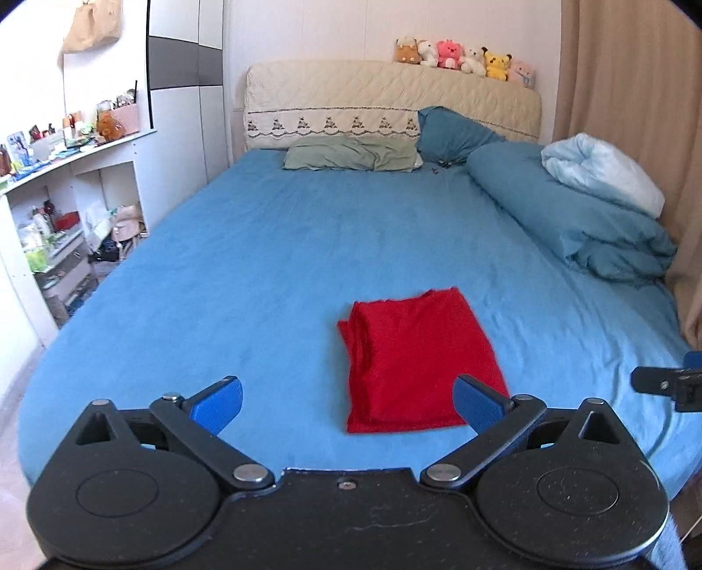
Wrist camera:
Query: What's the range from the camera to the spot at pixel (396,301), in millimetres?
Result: 574 millimetres
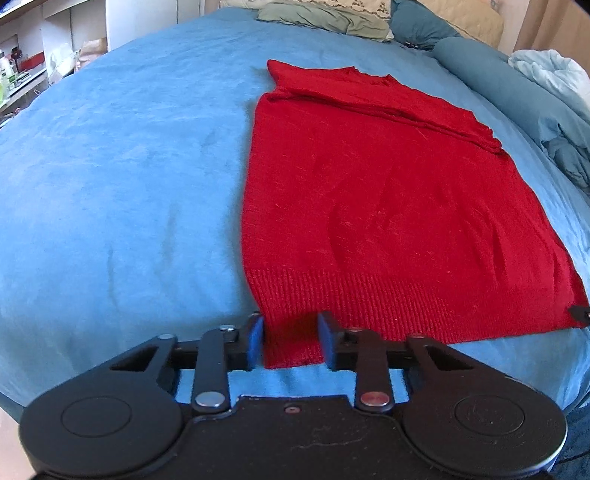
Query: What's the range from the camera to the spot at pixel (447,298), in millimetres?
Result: 181 millimetres
